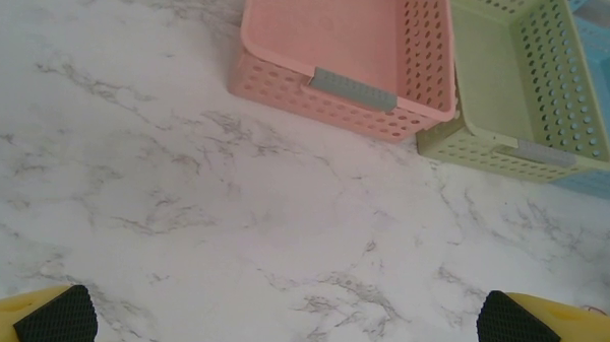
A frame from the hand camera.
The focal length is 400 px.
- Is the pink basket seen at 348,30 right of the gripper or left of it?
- right
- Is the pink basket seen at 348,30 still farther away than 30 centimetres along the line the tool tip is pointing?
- yes
